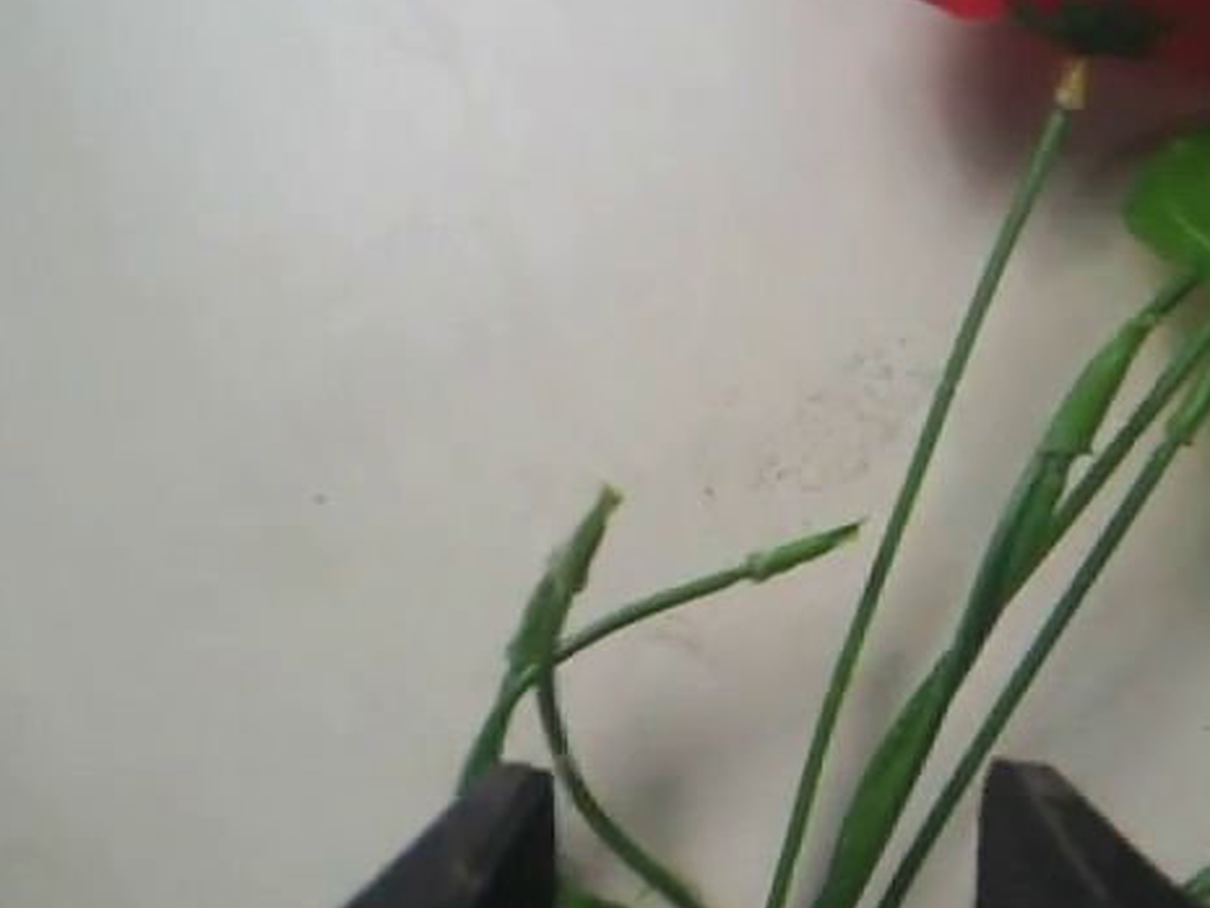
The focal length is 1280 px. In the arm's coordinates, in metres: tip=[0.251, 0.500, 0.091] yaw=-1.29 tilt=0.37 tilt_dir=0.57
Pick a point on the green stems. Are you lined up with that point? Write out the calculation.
Green stems: at (899, 724)
Where the gripper would land: (827, 697)
Gap right in the picture ≈ 0.012 m
Gap up in the picture ≈ -0.004 m
Picture right, in the arm's axes = (cos(yaw), sin(yaw)) = (cos(-1.29), sin(-1.29)) = (0.277, -0.961)
Picture up, in the arm's axes = (-sin(yaw), cos(yaw)) = (0.961, 0.277)
Move = gap right × picture right + gap up × picture up = 0.012 × (0.277, -0.961) + (-0.004) × (0.961, 0.277) = (-0.001, -0.013) m
New position = tip + move = (0.251, 0.500) + (-0.001, -0.013) = (0.250, 0.487) m
Length of the move = √((-0.001)² + (-0.013)²) = 0.013 m
Lined up (within 0.02 m)? 0.013 < 0.02, so yes
